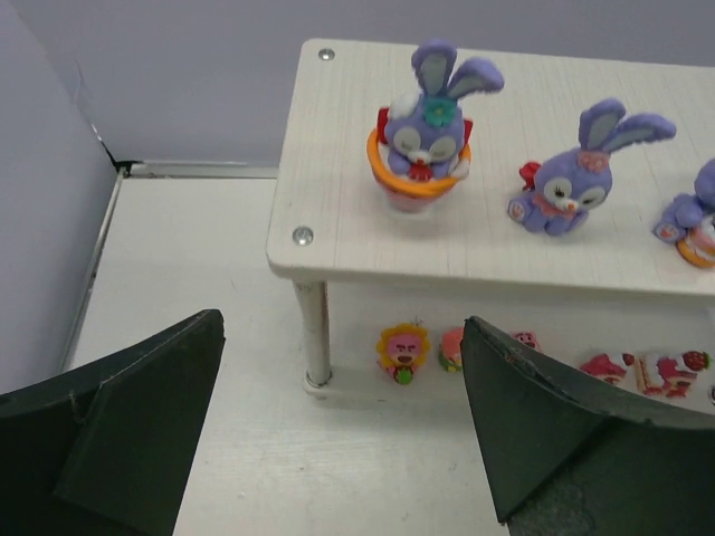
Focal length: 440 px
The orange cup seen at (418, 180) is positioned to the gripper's right.
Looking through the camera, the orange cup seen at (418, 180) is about 212 millimetres away.
